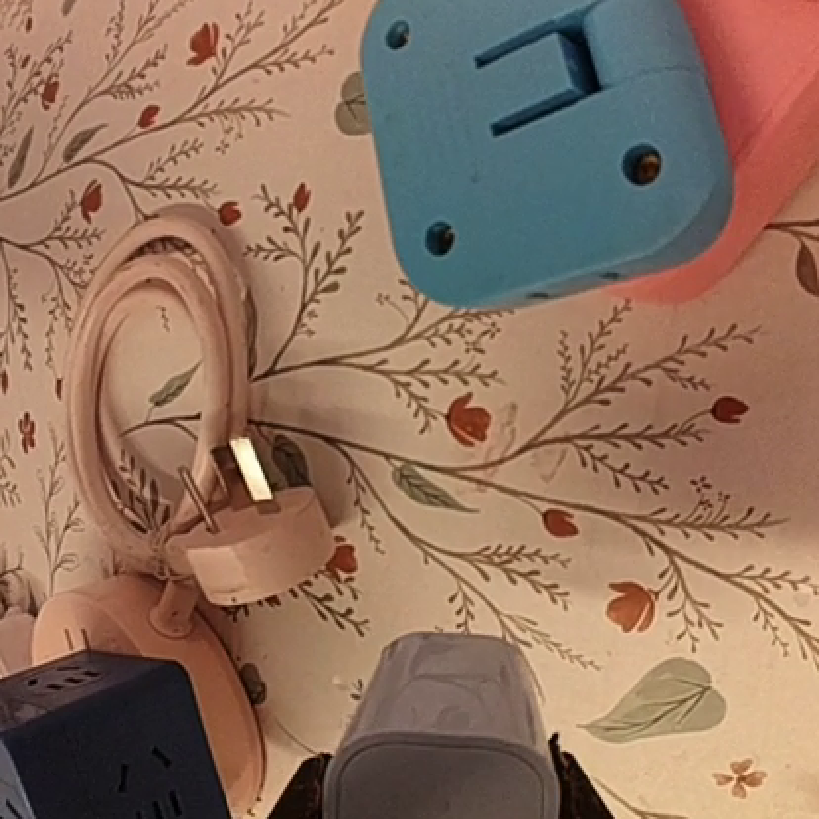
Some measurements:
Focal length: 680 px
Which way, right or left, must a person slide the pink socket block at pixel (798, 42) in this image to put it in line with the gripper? left
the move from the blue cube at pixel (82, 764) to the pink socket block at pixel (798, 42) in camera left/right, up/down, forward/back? 5.4 in to the right, 5.4 in up and 2.2 in back
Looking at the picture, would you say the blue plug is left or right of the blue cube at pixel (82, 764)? right
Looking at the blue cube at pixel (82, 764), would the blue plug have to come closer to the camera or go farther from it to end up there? farther
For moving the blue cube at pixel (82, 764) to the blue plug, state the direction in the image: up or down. up
